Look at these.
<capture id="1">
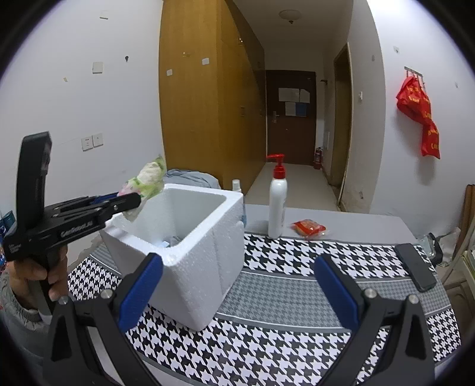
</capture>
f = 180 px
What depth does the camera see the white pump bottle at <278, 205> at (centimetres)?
40

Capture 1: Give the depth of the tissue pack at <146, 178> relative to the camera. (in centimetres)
21

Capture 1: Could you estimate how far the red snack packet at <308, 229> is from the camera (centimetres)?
43

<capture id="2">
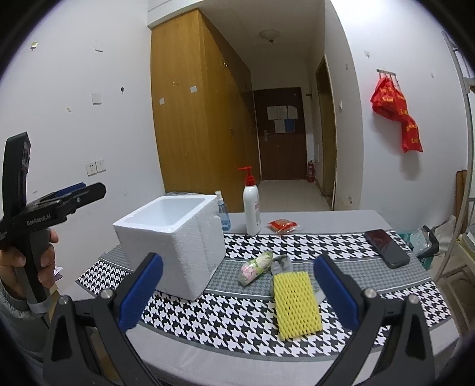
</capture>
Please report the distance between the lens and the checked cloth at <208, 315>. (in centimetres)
28

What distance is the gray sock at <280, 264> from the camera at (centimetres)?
38

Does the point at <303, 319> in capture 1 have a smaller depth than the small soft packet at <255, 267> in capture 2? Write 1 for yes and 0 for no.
1

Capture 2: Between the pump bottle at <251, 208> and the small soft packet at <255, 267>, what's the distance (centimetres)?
19

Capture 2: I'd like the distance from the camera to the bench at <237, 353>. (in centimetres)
20

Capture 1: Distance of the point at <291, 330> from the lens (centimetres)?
22

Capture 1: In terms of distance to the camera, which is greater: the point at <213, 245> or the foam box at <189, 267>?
point at <213, 245>

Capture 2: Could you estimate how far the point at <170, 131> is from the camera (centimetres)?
158

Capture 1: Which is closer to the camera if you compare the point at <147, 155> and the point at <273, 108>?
point at <147, 155>

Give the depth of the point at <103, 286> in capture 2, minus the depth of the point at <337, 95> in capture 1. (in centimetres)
-169

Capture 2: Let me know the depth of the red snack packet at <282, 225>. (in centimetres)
53

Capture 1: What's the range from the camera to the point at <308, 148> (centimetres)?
356

